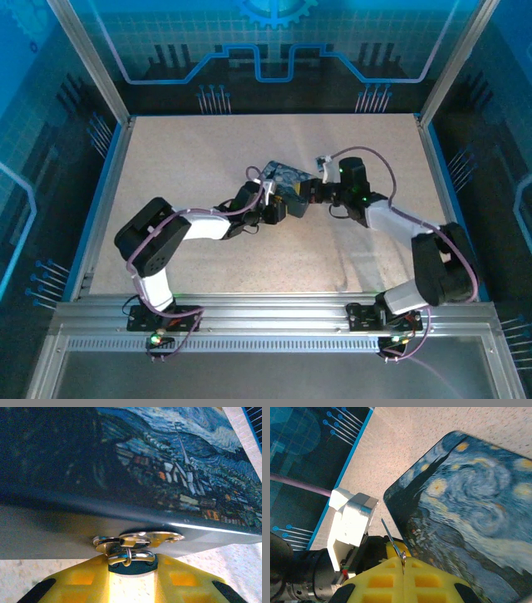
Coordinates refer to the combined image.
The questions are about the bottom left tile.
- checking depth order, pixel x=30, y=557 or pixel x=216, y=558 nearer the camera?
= pixel x=30, y=557
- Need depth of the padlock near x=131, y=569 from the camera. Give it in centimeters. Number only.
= 7.8
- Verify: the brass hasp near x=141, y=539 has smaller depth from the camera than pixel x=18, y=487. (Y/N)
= N
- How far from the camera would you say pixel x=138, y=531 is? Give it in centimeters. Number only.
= 6.1
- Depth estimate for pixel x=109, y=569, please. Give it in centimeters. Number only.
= 7.6
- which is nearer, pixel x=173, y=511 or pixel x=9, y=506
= pixel x=9, y=506
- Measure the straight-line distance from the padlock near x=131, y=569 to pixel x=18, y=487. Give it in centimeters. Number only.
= 6.1
